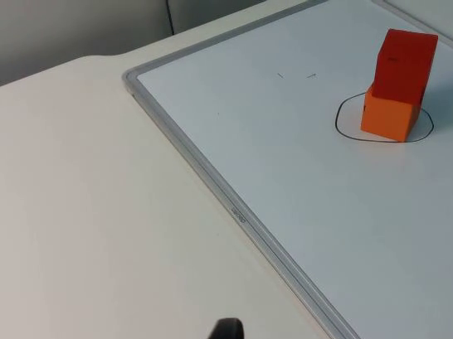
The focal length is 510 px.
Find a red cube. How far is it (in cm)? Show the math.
Location: (406, 57)
Edge pixels: (397, 99), (411, 31)
Size in the image = sqrt((411 - 397)^2 + (99 - 31)^2) = 69 px
True size ≈ 6.6 cm
Depth = focal length * true size / size in the image = 510 * 6.6 / 69 = 48.8 cm
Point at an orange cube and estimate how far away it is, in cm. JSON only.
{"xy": [389, 118], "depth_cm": 53.4}
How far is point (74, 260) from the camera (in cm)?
47.9
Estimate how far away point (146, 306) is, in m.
0.44
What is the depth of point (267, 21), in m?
0.73
